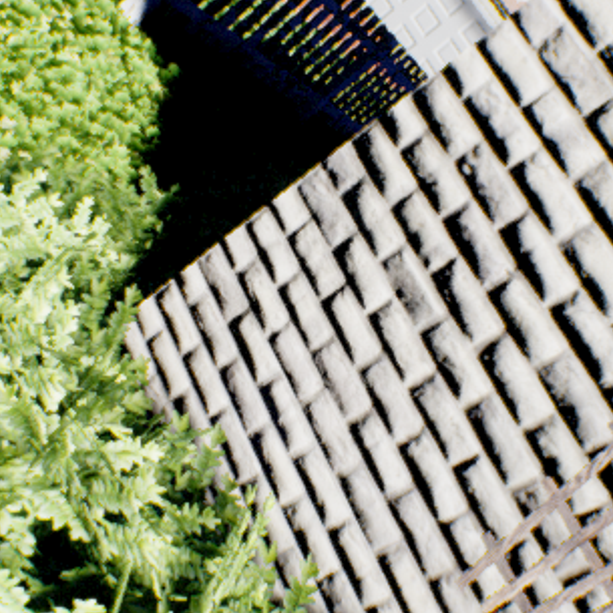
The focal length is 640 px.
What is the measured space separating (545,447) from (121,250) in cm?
187

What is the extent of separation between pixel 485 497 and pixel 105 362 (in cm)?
128

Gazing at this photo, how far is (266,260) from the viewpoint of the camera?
2.19m

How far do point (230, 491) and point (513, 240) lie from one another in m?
1.22

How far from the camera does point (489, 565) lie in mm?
1776

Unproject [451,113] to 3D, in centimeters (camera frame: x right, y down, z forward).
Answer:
(43, -57, 191)

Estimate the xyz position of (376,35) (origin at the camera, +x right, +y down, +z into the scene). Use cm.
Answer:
(74, -282, 667)

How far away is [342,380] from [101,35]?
3684 millimetres

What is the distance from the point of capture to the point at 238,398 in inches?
87.4

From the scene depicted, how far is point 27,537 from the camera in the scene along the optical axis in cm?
169

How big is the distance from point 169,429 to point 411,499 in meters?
0.83

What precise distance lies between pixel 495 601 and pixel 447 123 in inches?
54.1

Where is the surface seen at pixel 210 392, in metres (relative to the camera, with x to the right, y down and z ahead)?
(-0.34, 0.31, 2.28)

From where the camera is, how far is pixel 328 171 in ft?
6.86

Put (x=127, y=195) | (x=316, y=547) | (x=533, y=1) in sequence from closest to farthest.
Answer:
1. (x=533, y=1)
2. (x=316, y=547)
3. (x=127, y=195)

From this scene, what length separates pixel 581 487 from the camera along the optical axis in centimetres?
170

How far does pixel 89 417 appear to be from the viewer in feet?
5.70

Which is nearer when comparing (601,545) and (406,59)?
(601,545)

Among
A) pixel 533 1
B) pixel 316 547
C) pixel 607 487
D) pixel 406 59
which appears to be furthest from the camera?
pixel 406 59

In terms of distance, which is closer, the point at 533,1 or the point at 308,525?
the point at 533,1

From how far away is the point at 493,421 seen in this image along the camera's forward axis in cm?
181

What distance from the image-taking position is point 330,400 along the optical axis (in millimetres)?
2056

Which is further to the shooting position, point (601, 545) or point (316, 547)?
point (316, 547)
